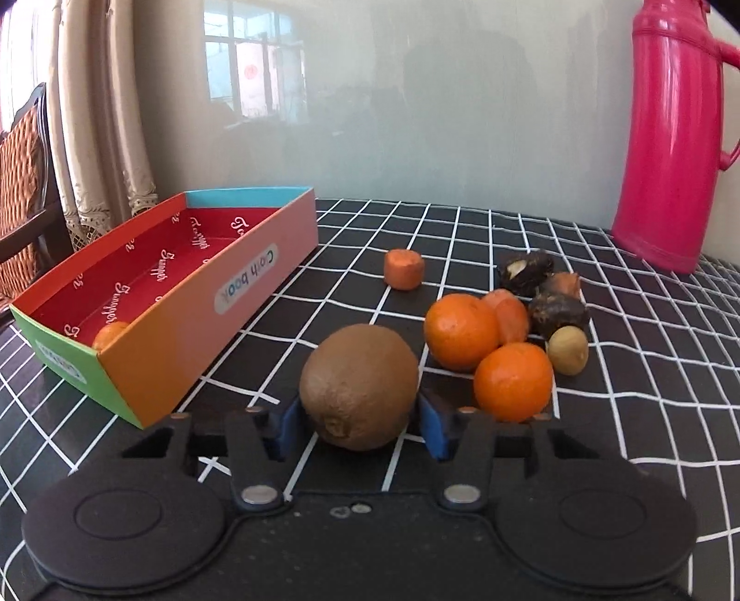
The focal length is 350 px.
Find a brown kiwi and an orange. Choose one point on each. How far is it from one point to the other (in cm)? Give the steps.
Brown kiwi: at (360, 378), depth: about 12.7 cm
Orange: at (512, 383), depth: about 13.9 cm
Offset across the image: about 6.6 cm
Depth offset = 13.9 - 12.7 = 1.2 cm
Total distance = sqrt(offset across the image^2 + depth offset^2) = sqrt(6.6^2 + 1.2^2) = 6.7 cm
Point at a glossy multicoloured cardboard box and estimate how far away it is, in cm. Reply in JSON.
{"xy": [253, 232], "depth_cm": 21.5}
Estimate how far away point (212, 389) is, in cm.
18.0
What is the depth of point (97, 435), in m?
0.144
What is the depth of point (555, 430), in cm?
7.6
